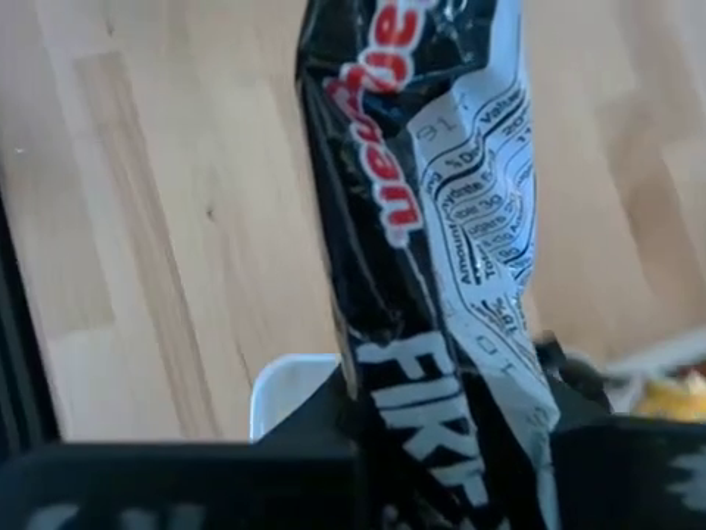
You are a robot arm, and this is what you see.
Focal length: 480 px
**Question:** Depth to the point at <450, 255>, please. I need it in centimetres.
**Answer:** 6.5 centimetres

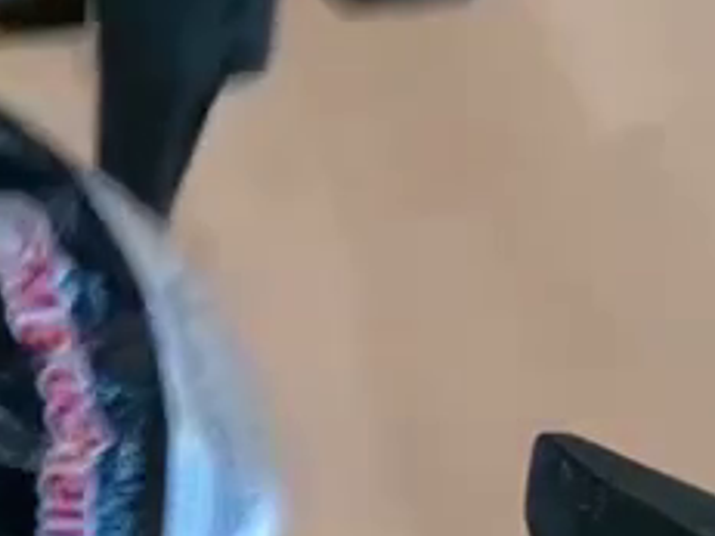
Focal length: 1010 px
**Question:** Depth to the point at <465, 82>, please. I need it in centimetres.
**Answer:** 37.6 centimetres

